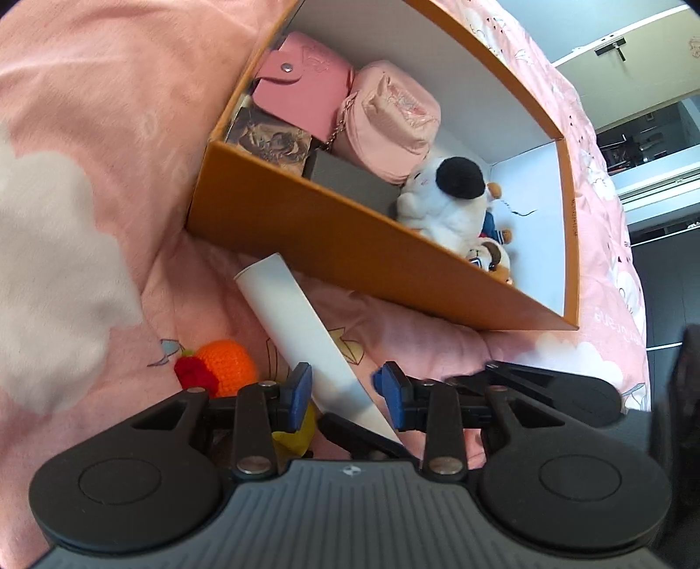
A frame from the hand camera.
Looking at this photo, is the surface at (89,377) or the white box at pixel (302,332) farther from where the picture was taken?
[A] the white box at pixel (302,332) [B] the surface at (89,377)
A
i need the depth for the surface at (579,183)
[A] 303.6 cm [B] 180.3 cm [C] 107.1 cm [D] 63.6 cm
D
Distance from camera to the surface at (306,110): does it exceed 50 cm?
[A] No [B] Yes
A
Judge whether the surface at (218,306) lies more than 9 cm away from the camera.
[A] Yes [B] No
A
Any idea how far the surface at (579,183) is from the white box at pixel (302,332)?
[A] 81.6 cm [B] 172.9 cm
A
If you measured straight from the surface at (306,110) to the surface at (160,146) with a ruler, what would you get?
[A] 43.9 cm [B] 80.4 cm [C] 13.1 cm [D] 24.0 cm
C
how far the surface at (252,108) from the surface at (183,38)
[A] 4.3 cm [B] 2.3 cm [C] 8.2 cm
C
